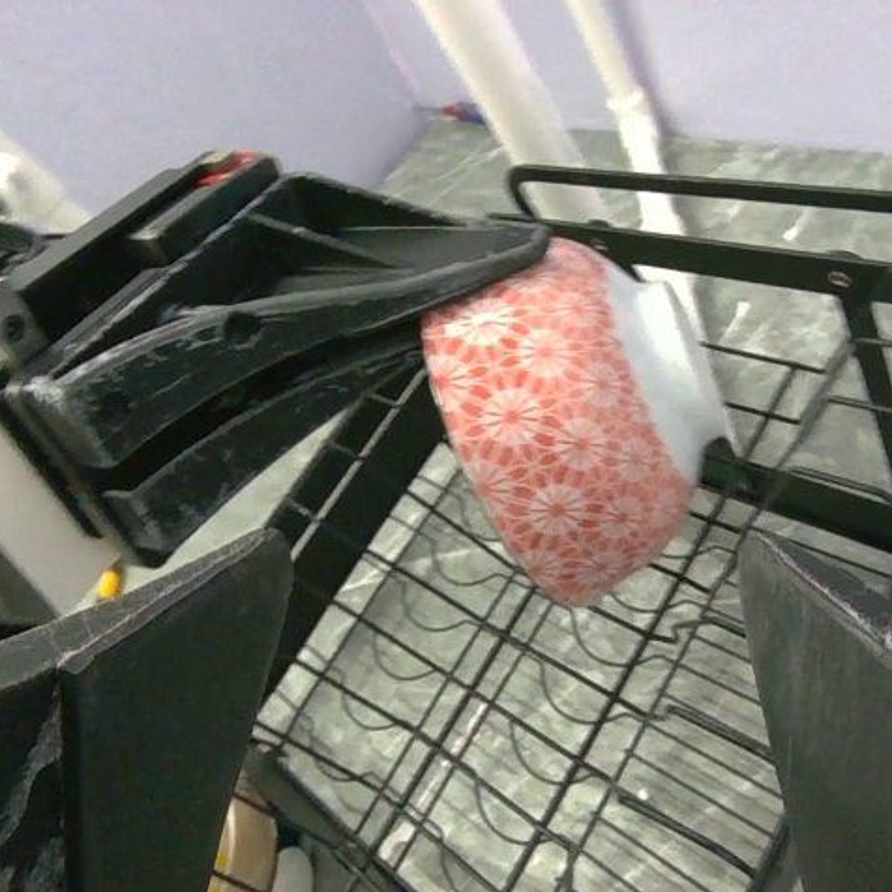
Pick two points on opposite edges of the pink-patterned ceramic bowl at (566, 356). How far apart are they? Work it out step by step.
True span ~ 8.0 cm
Edges: (506, 280), (664, 546)
Span in pixels = sqrt((664 - 506)**2 + (546 - 280)**2) = 309 px
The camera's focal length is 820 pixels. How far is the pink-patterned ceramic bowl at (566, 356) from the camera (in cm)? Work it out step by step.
Distance from the camera = focal length * true span / span in pixels = 820 * 8.0 / 309 = 21.2 cm
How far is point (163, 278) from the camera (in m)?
0.195
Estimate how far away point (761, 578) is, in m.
0.132
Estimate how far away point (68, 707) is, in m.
0.081
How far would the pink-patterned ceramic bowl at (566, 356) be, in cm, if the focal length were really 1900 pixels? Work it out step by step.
Distance from the camera = focal length * true span / span in pixels = 1900 * 8.0 / 309 = 49.2 cm
